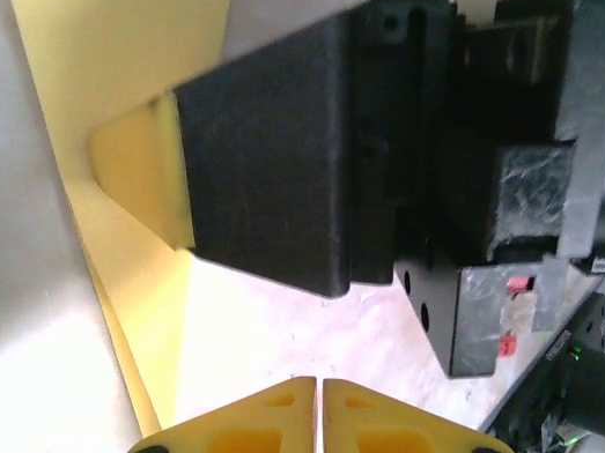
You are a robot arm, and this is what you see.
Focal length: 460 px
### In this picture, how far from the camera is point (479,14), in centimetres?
Around 10 centimetres.

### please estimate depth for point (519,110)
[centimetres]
The camera is 7 centimetres from point (519,110).

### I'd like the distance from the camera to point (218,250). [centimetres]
Point (218,250) sits about 10 centimetres away.

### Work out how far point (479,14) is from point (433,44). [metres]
roughly 0.02 metres

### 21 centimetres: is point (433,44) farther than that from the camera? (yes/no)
No

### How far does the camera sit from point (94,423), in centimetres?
It's roughly 13 centimetres from the lens.

